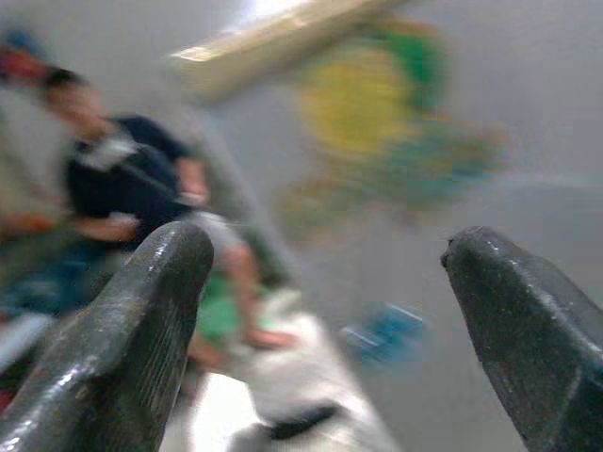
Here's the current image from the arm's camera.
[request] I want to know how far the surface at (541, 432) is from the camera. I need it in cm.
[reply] roughly 6.6 cm
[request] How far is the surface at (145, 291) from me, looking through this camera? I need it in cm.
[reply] roughly 6.5 cm
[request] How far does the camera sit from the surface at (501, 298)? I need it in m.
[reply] roughly 0.077 m
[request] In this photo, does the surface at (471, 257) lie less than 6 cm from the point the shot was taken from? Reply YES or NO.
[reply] NO
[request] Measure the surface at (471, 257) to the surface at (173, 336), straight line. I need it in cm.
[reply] roughly 6.7 cm
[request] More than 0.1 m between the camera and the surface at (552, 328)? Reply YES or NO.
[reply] NO
